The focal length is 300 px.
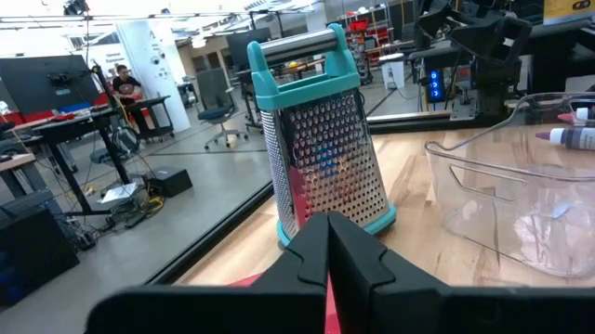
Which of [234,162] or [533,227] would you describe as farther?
[234,162]

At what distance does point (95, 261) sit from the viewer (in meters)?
2.186

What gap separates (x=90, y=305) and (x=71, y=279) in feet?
1.575

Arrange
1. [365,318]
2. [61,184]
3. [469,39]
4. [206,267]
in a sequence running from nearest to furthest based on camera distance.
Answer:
[365,318] < [206,267] < [469,39] < [61,184]

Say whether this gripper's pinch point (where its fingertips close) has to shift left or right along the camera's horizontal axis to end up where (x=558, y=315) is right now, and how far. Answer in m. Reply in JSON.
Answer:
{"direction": "right", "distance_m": 0.021}

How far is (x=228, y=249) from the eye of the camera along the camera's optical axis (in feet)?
1.408

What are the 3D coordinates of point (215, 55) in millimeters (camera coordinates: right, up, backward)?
(-1479, 2003, -5235)

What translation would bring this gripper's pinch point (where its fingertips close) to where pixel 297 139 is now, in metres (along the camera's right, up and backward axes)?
(-0.013, 0.051, -0.209)

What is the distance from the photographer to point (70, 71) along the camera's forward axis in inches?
95.91

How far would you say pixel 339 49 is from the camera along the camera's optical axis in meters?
0.335

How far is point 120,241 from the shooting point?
2374 millimetres

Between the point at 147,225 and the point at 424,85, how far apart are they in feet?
7.851

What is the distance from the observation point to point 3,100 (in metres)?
2.203

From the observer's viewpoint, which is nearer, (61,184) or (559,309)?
(559,309)

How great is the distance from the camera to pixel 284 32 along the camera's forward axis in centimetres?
510.2

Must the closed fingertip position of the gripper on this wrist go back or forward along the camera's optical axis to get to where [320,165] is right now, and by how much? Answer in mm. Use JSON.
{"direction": "forward", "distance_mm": 222}

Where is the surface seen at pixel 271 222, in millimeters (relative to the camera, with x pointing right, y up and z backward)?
(-45, -82, -469)

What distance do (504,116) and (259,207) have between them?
0.545m

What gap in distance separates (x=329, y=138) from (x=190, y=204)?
262.2 centimetres

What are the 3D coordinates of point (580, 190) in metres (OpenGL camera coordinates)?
(0.223, -0.017, -0.236)

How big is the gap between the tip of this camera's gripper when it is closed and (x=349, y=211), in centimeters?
24.9

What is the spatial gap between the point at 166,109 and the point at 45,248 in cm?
315.0

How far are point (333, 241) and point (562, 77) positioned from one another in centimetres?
111.1

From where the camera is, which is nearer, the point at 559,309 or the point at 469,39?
the point at 559,309

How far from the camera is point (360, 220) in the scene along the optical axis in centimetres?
35.9

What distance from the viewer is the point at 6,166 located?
2.015 meters

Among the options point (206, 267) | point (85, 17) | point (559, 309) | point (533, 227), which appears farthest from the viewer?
point (85, 17)
